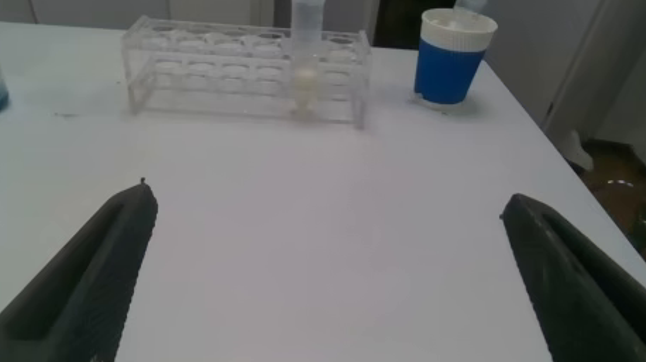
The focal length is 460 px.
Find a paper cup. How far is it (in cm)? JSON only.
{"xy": [456, 30], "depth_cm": 45.3}
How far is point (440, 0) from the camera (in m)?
2.371
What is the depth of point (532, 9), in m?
1.393
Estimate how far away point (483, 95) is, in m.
0.550
